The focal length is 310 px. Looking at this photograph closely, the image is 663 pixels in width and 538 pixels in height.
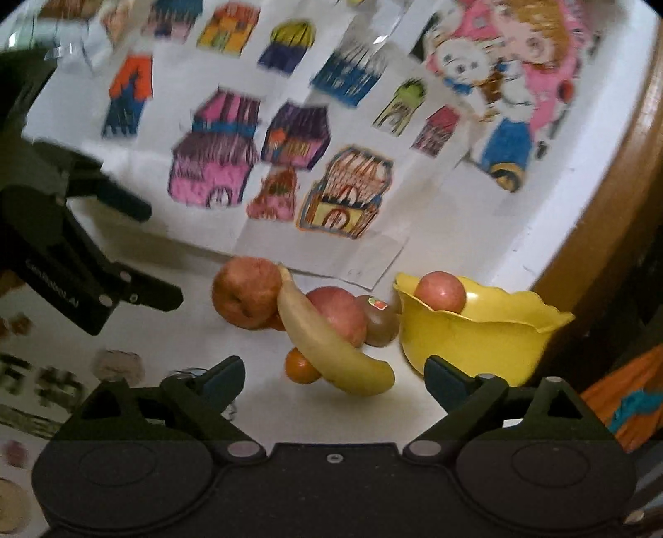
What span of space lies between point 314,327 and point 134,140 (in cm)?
23.0

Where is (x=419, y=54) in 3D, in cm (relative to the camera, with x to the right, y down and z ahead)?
(8.1, -22.3, 22.8)

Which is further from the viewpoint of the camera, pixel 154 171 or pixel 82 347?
pixel 154 171

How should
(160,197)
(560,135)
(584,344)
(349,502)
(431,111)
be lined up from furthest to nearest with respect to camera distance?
(584,344) > (560,135) > (431,111) > (160,197) > (349,502)

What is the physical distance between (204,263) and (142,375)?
14.5cm

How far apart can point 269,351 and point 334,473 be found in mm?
237

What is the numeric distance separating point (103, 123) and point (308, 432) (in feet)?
1.05

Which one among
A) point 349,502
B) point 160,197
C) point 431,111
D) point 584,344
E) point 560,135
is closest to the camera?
point 349,502

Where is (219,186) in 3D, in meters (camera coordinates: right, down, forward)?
(-0.106, -0.091, 0.262)

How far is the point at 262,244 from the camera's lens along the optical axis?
0.31 meters

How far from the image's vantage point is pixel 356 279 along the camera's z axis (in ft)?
1.28

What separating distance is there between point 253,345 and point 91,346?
0.15 meters

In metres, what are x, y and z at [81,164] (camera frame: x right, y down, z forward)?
(-0.190, -0.091, 0.160)

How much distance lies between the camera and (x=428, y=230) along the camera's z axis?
37.5cm

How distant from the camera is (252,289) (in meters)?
0.25

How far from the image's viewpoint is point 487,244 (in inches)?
16.86

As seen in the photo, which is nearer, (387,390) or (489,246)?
(387,390)

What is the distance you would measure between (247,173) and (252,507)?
27.1cm

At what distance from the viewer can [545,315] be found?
1.027ft

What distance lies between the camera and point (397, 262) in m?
0.39

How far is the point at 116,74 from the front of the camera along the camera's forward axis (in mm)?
165

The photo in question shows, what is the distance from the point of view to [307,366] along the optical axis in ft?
0.83

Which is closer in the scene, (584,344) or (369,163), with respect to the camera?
(369,163)
